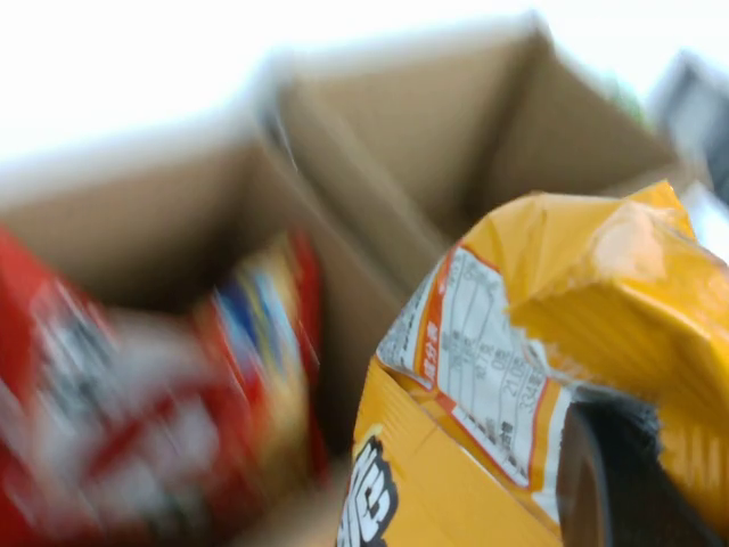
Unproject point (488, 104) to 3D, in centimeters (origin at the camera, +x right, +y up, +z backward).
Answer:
(10.9, 15.2, -58.8)

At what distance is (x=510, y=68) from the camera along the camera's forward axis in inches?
22.51

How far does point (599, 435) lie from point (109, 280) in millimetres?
365

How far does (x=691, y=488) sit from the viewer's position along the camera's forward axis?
8.9cm

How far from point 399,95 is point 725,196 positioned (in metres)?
0.515

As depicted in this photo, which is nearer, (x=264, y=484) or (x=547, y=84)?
(x=264, y=484)

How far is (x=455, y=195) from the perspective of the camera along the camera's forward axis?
670 mm

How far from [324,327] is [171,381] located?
0.432ft

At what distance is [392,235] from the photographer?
370 mm

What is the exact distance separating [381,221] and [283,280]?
0.205 ft

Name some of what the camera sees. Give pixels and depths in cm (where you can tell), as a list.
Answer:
- box (149, 218): 39.6 cm
- bag (638, 309)

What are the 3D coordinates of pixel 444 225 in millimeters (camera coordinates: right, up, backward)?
(83, 56, -672)

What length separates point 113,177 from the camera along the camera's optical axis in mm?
356

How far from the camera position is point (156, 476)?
0.956 feet

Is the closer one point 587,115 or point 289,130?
point 289,130

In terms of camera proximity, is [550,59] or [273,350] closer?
[273,350]

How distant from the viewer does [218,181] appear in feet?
1.352

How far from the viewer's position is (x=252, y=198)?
432mm
